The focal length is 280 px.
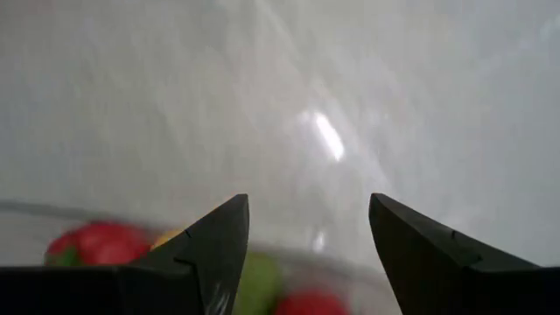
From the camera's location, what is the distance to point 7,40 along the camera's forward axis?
29.2 centimetres

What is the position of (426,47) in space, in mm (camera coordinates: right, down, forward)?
(134, -106, 268)

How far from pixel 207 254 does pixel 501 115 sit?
292mm

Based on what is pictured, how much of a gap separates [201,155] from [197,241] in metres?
0.203

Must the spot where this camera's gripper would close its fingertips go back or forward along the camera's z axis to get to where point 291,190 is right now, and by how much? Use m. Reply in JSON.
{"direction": "forward", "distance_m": 0.144}

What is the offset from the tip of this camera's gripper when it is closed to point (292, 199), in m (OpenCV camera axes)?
(-0.004, 0.017, 0.143)

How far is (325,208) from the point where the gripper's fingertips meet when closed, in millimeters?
144

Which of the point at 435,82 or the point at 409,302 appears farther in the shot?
the point at 435,82

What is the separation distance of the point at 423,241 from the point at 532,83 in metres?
0.281

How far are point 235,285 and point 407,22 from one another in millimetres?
285

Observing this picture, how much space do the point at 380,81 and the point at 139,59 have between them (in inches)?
9.23

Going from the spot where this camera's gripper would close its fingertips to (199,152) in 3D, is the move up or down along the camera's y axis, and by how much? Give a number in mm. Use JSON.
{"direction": "up", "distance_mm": 25}

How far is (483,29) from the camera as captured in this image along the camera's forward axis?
0.268 metres

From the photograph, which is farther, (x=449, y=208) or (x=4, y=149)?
(x=4, y=149)

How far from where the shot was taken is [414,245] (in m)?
0.077

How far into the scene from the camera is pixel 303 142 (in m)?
0.260

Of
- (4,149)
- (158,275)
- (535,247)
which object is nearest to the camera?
(158,275)

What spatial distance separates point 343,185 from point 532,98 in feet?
0.619

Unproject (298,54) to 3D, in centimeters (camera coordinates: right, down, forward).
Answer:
(1.3, -10.1, 27.4)

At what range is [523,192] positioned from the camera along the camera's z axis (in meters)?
0.244

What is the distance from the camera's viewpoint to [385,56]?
0.269 meters

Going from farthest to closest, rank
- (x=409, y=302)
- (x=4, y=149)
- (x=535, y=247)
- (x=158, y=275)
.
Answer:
(x=4, y=149)
(x=535, y=247)
(x=409, y=302)
(x=158, y=275)

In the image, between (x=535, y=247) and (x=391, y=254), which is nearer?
(x=391, y=254)

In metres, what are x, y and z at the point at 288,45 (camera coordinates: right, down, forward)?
(0.003, -0.111, 0.276)

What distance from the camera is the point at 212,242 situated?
2.71 inches

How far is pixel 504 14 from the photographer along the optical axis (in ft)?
0.885

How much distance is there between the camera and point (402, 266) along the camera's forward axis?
0.273 feet
